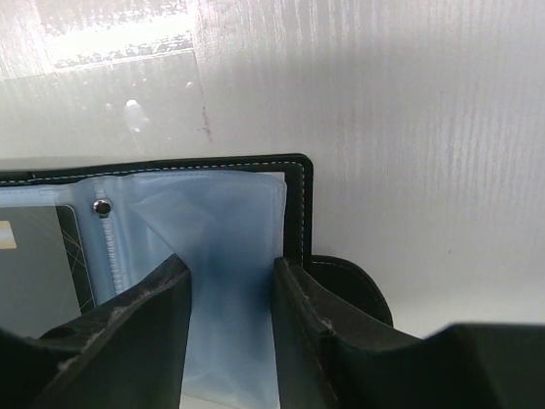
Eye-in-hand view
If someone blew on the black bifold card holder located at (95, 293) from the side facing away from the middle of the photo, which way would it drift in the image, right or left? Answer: Right
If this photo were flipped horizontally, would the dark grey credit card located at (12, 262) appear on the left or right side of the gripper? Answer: Right
